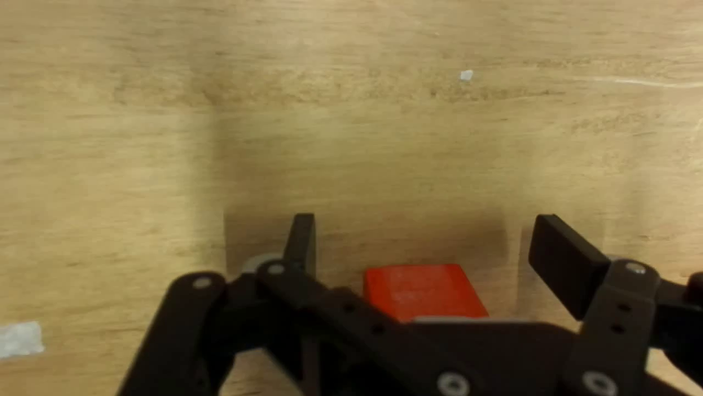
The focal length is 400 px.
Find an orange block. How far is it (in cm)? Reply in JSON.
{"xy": [420, 289], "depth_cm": 15.2}
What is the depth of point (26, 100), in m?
0.15
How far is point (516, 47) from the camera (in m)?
0.16
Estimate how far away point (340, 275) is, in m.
0.17
